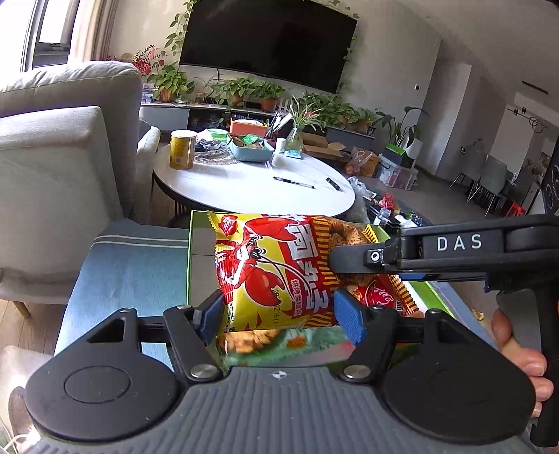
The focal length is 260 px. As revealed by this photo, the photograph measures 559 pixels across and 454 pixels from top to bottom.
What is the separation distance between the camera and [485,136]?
11.630 feet

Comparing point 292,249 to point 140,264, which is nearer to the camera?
point 292,249

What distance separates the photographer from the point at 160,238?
339 millimetres

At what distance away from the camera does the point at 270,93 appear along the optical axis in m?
2.092

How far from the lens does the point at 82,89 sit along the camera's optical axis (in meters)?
0.267

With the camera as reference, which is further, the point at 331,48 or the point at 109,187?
the point at 331,48

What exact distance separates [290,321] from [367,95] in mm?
3034

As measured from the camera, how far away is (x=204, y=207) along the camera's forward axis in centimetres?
63.8

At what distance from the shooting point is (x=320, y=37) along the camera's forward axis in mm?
1961

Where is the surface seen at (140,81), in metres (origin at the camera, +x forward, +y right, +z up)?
(0.349, -0.238, 0.264)

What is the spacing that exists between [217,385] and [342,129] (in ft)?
8.906

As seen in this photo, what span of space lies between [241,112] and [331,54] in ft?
3.694

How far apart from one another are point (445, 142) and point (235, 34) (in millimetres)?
3458

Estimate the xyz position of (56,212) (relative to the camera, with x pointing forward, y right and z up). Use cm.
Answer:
(31.4, -36.6, 3.5)

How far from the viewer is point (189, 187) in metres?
0.692

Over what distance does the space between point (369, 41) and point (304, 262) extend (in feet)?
9.912

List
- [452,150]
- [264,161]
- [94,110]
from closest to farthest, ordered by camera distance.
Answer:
[94,110], [264,161], [452,150]

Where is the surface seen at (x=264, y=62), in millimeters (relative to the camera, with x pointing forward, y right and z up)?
(1996, -127, 1548)

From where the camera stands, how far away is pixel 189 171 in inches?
30.38

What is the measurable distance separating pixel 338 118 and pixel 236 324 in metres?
2.651

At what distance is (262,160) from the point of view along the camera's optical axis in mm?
964

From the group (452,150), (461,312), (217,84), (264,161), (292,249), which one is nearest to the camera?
(292,249)

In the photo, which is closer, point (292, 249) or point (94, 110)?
point (292, 249)
